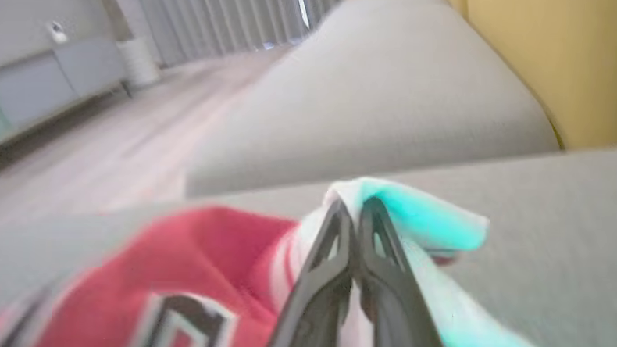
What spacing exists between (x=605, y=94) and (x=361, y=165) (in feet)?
0.984

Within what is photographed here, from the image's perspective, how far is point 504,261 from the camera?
0.701 feet

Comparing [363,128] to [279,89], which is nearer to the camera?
[363,128]

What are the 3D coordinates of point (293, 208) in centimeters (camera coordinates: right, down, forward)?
(-1.3, 3.1, 34.6)

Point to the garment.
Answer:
(165, 304)

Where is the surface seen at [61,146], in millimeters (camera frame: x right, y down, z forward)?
(-1405, -153, 2356)

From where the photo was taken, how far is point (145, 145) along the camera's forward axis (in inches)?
76.15

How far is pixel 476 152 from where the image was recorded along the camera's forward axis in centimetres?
48.1

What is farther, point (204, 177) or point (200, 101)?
point (200, 101)

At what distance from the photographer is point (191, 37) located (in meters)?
3.924

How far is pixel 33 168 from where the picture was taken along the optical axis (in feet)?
6.866

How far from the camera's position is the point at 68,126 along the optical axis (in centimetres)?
277.3

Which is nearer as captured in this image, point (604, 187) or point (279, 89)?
point (604, 187)

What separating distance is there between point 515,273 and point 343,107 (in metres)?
0.426

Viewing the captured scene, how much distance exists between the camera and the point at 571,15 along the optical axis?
428 millimetres

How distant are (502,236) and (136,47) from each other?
355.1 cm

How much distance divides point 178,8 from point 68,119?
1536 millimetres

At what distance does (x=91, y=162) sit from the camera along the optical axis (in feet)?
6.328
